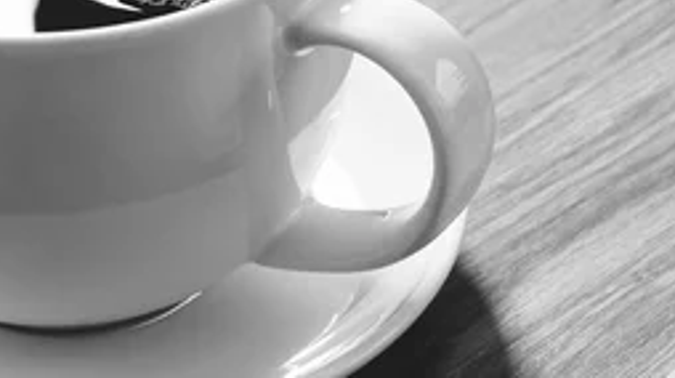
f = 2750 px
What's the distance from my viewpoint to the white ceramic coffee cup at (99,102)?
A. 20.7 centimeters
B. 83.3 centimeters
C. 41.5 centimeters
C
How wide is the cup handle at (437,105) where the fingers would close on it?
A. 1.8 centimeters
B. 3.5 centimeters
B
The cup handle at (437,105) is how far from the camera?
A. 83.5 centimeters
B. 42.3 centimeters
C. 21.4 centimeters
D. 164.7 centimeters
B
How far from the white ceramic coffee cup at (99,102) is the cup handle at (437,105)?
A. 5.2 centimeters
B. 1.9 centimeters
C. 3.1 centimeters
A
